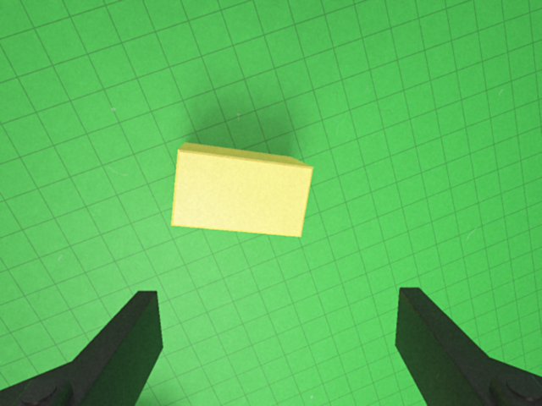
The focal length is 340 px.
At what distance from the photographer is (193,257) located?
0.857 ft

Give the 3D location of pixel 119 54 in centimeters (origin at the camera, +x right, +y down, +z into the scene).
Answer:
(-9.8, -9.6, 22.0)

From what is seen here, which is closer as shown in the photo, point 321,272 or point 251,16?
point 251,16

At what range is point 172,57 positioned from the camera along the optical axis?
0.226 m

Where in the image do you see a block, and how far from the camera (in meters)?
[240,190], 0.195 meters

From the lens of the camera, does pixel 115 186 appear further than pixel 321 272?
No

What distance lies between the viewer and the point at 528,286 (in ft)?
1.071

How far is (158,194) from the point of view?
245mm

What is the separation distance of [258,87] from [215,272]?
0.472 ft

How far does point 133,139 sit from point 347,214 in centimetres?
17.1

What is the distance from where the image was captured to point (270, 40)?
234 mm

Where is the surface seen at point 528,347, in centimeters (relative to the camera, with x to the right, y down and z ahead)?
(26.3, 14.7, 34.6)

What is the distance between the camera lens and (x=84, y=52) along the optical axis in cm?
21.6

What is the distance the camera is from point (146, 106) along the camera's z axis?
23.0cm

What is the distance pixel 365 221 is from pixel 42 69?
0.825ft

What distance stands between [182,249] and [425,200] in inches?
7.95

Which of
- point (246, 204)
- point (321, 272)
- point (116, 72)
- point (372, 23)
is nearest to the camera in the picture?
point (246, 204)

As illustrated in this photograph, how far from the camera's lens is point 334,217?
274mm
